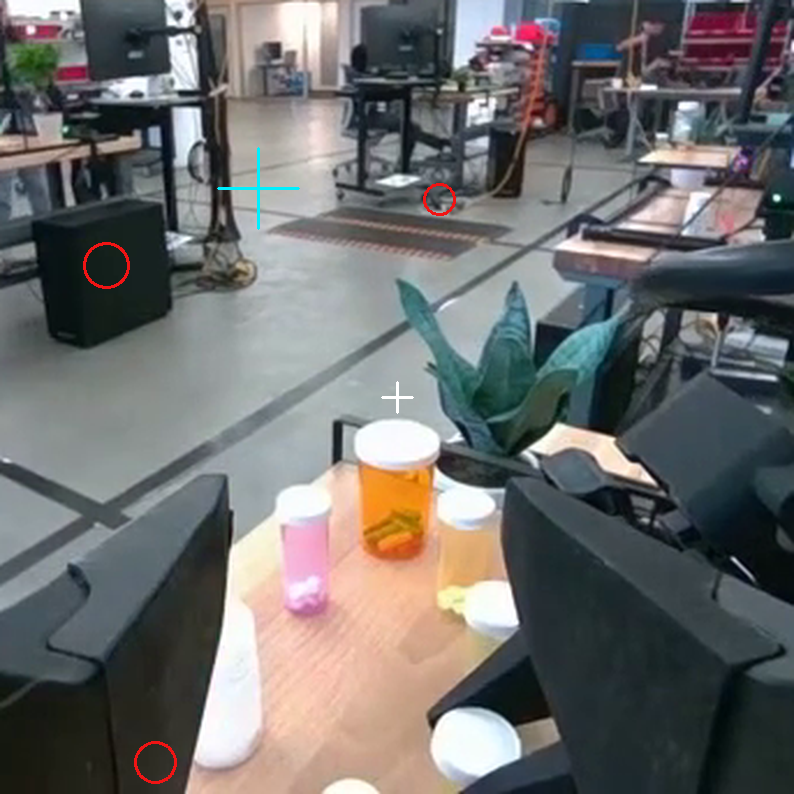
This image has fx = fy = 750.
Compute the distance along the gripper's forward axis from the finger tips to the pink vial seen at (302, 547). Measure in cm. Approximately 21.9 centimetres.
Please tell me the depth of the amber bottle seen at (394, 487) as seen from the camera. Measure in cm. Approximately 40.5 centimetres.
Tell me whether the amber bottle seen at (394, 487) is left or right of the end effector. Right.
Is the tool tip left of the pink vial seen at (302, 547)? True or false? False.
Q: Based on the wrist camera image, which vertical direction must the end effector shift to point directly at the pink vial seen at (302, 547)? Down.
